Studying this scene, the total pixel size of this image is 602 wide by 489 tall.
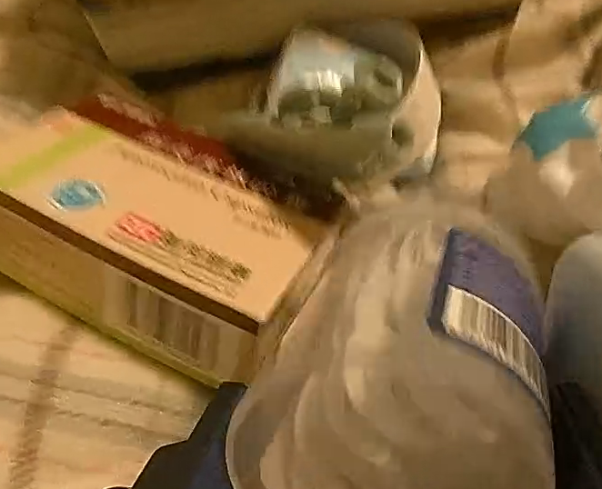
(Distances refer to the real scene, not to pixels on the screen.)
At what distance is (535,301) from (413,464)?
0.049 metres

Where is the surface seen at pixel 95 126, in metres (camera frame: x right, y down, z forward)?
(-0.070, -0.039, 0.177)

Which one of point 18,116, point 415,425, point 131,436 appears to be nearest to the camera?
point 415,425

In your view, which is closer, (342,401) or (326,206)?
(342,401)

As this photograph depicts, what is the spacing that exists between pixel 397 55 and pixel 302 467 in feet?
0.620

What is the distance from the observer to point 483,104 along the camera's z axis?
23.4cm

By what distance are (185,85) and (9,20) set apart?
11.2 centimetres

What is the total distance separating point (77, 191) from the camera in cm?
14.7

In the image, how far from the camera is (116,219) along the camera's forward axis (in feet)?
0.465

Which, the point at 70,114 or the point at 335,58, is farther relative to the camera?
the point at 335,58

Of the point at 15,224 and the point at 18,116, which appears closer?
the point at 15,224

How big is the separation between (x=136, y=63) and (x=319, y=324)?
19.2cm

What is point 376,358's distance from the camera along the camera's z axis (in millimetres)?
92

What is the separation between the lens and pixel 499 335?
9.3cm

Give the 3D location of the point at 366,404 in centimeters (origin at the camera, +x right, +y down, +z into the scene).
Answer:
(1.0, 2.7, 9.0)

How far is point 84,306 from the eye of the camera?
0.473ft

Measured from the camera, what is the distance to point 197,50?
244 mm

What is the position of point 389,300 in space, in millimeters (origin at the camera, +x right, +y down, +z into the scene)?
(16, 10, 101)

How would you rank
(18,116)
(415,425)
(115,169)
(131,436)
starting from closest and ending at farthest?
(415,425) < (131,436) < (115,169) < (18,116)

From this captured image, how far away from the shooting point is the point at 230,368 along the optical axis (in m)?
0.135

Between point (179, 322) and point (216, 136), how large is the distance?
8.0 centimetres

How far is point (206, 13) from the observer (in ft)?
0.740
